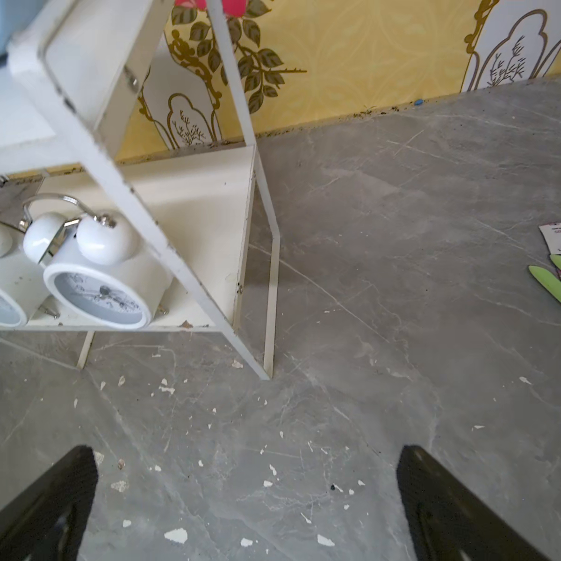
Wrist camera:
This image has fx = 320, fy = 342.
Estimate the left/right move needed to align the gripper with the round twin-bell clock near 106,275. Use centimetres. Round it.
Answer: 9 centimetres to the left
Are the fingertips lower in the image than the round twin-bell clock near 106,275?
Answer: yes
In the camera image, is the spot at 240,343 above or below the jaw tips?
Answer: above
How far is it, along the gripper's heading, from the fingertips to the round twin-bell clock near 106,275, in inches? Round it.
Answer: ~5 inches
